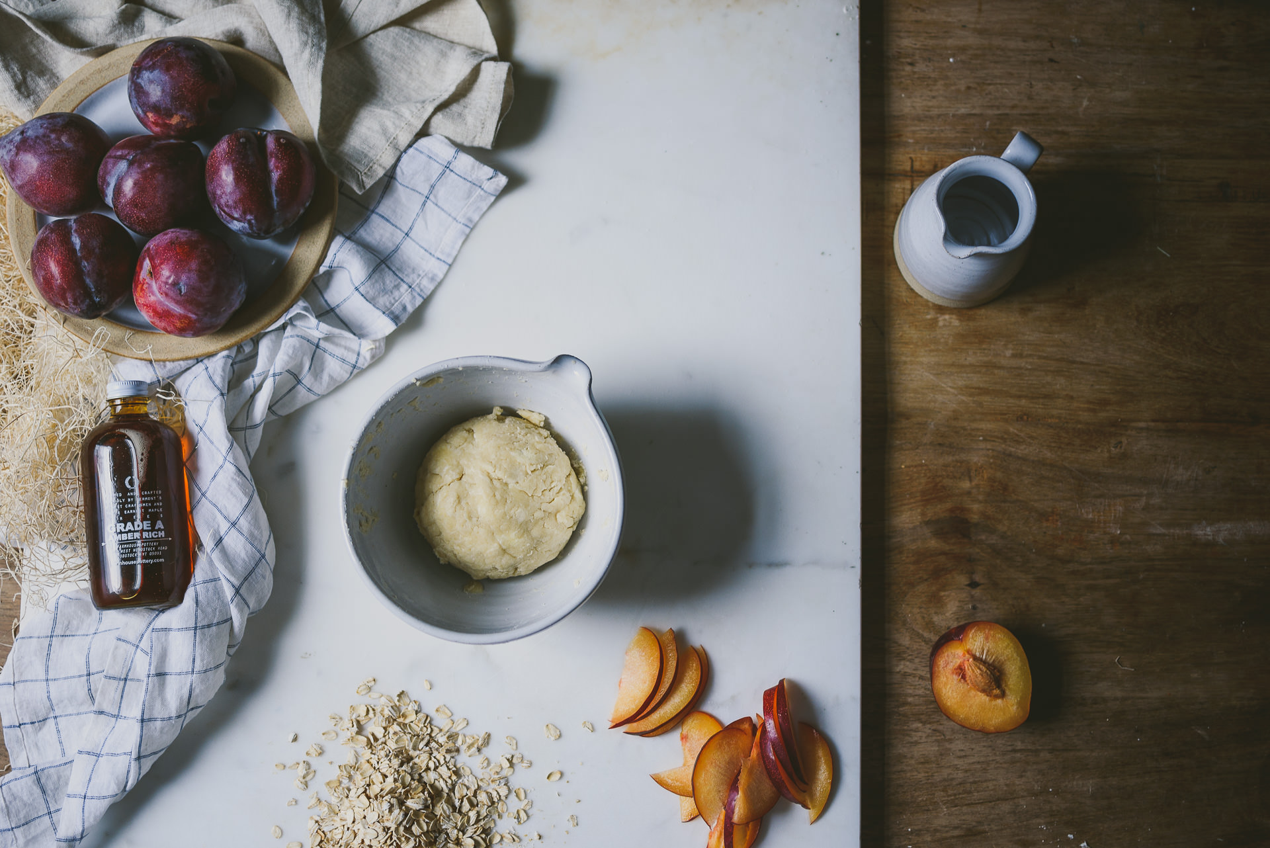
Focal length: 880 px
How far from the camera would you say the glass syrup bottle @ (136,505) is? 51.0 centimeters.
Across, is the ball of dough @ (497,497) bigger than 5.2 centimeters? Yes.
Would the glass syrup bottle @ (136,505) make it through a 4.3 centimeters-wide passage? No.
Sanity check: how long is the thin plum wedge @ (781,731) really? 6.4 centimeters.
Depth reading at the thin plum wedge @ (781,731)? 53.2 centimeters.
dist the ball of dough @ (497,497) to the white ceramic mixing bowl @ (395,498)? 6.8 centimeters.
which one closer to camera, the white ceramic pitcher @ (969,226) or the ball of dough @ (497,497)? The ball of dough.
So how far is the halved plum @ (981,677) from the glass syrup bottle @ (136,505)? 51.8 centimeters.
